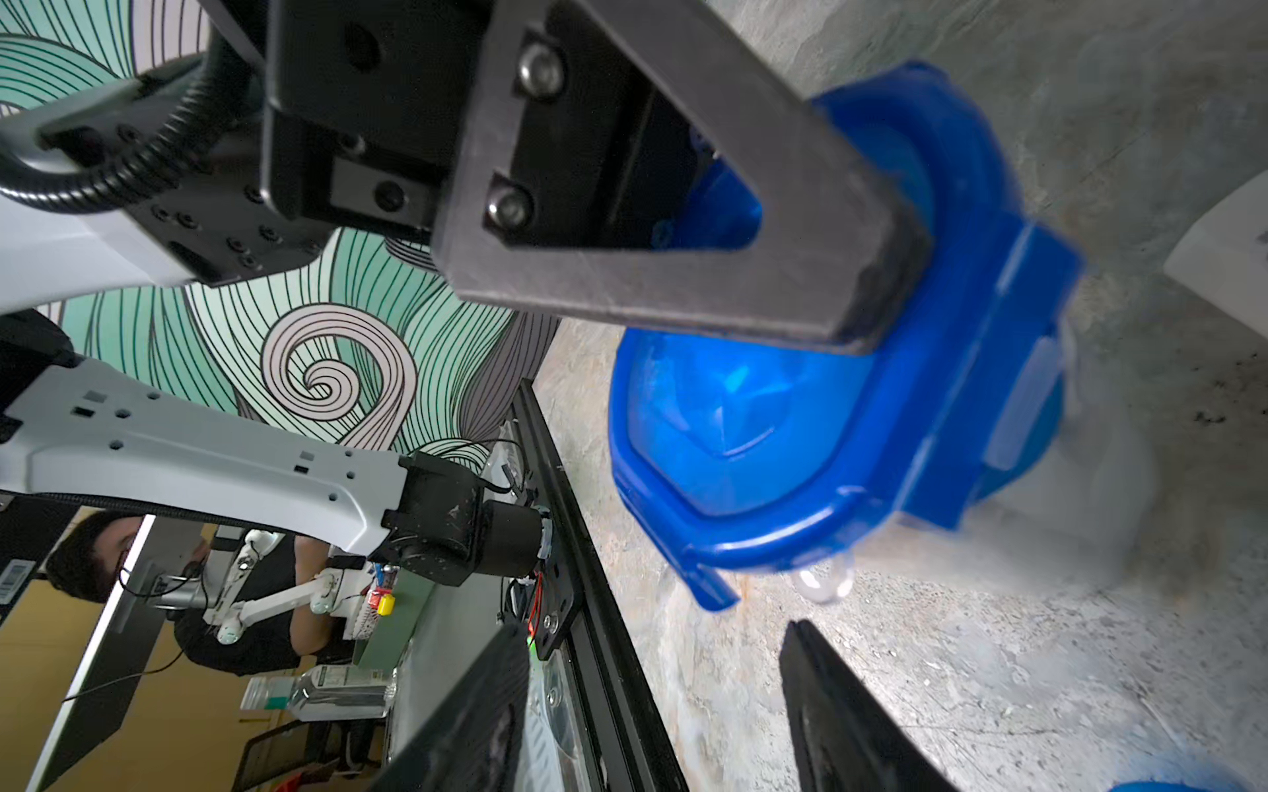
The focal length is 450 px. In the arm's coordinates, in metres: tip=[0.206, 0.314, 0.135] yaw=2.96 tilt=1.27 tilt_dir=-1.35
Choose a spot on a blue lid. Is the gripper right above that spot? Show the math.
Blue lid: at (773, 449)
Going straight down, the gripper lands at: (930, 681)
Gap right in the picture ≈ 0.047 m, ignoring height (the point only appears left of the landing spot because of the viewpoint)
Gap up in the picture ≈ 0.021 m
Picture right, in the arm's axes = (cos(yaw), sin(yaw)) = (cos(2.96), sin(2.96)) = (-0.984, 0.181)
Picture up, in the arm's axes = (-sin(yaw), cos(yaw)) = (-0.181, -0.984)
Move = gap right × picture right + gap up × picture up = 0.047 × (-0.984, 0.181) + 0.021 × (-0.181, -0.984) = (-0.050, -0.012) m
Goal = tip + move = (0.206, 0.314) + (-0.050, -0.012) = (0.156, 0.302) m
Distance to move = √((-0.050)² + (-0.012)²) = 0.051 m
Lined up (within 0.02 m)? 0.051 ≥ 0.02, so no
